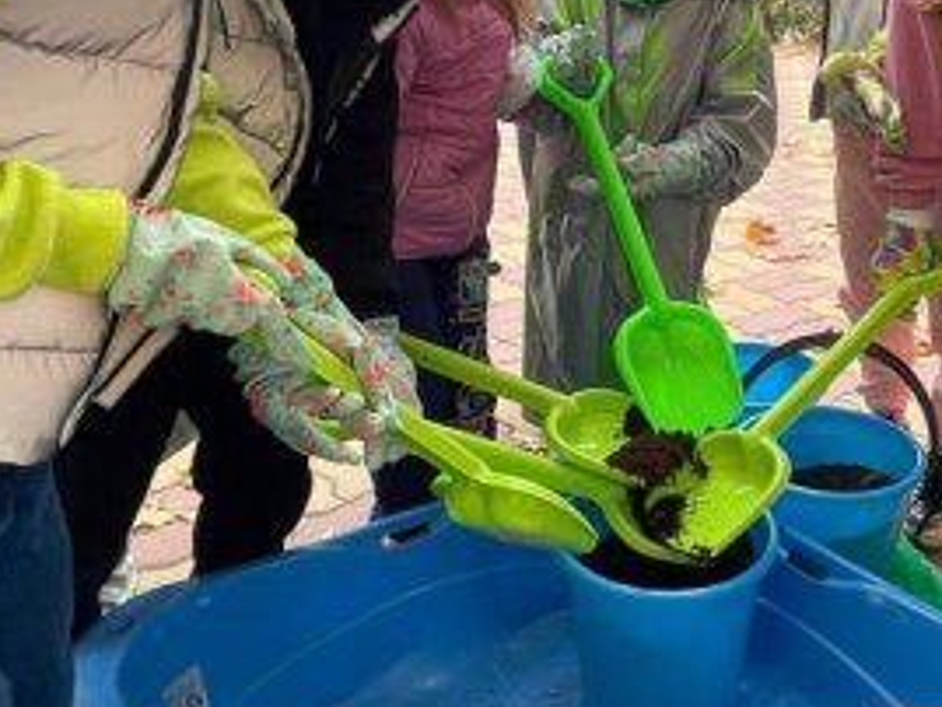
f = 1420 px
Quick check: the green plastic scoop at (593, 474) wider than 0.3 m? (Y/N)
N
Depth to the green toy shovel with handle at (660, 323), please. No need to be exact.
around 1.5 m
